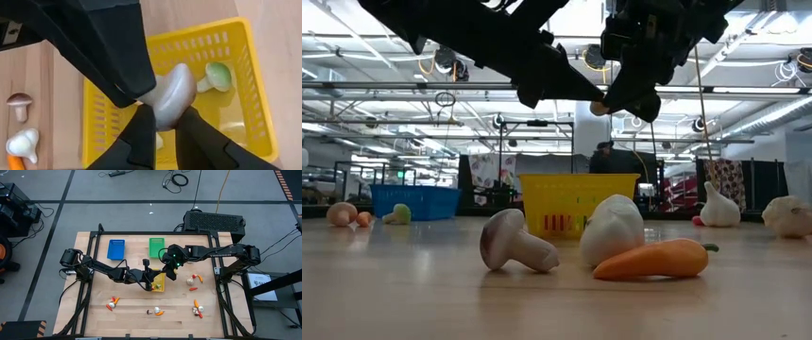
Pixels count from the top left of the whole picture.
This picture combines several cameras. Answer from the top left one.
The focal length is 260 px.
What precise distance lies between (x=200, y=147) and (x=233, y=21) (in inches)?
6.31

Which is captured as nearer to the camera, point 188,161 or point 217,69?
point 188,161

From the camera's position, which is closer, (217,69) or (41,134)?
(217,69)

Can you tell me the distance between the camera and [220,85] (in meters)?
0.231

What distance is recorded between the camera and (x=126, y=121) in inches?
10.89

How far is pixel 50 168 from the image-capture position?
298mm

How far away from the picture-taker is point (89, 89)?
0.794ft

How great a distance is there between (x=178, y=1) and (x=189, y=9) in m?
0.018

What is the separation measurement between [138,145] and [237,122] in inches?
7.42

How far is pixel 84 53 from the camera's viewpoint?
102 mm

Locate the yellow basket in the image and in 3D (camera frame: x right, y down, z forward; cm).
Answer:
(252, 88), at (8.1, 0.2, 20.9)

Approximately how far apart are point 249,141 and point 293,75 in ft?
0.238

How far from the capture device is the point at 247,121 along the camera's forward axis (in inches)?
9.19

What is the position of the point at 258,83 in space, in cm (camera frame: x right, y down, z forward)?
(7.8, -0.1, 19.0)

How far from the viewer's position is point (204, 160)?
7.1cm

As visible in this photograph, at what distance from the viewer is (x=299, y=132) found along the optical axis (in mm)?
224

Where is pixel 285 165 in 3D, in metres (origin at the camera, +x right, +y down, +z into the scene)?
(0.113, 0.067, 0.222)

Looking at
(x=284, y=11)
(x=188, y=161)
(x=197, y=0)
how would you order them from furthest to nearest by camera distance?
(x=197, y=0), (x=284, y=11), (x=188, y=161)
